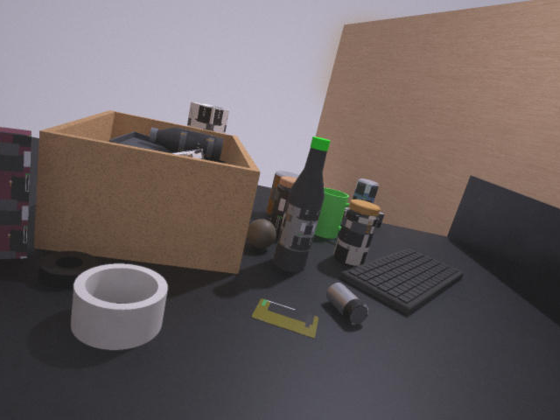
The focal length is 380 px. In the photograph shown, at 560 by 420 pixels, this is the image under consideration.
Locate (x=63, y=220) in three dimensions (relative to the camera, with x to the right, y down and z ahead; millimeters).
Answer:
(-308, 15, 521)

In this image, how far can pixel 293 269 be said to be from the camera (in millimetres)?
655

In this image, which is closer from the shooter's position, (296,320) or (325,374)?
(325,374)

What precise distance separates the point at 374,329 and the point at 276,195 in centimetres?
35.3

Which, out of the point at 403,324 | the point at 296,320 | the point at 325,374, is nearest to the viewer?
the point at 325,374

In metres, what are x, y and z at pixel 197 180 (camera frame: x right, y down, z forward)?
(-0.120, -0.043, 0.540)

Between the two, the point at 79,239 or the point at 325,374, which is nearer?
the point at 325,374

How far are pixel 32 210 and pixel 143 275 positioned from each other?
1.140 ft

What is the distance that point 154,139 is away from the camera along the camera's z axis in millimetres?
788

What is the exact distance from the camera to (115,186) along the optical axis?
520 millimetres

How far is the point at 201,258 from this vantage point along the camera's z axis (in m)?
0.580

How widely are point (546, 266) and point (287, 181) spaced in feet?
1.830

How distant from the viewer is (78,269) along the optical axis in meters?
0.467

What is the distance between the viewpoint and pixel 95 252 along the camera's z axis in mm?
544

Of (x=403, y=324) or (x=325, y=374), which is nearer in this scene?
(x=325, y=374)

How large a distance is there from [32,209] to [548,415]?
2.660 feet

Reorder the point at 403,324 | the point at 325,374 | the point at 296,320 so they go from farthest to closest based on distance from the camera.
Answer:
the point at 403,324 → the point at 296,320 → the point at 325,374

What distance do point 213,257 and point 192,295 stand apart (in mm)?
87

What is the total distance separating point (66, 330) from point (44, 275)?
0.101 m

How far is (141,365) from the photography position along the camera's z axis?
366mm

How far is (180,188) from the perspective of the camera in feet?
1.768

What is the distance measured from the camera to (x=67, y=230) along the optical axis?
0.526 m

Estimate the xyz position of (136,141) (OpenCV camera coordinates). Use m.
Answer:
(-0.306, -0.147, 0.790)
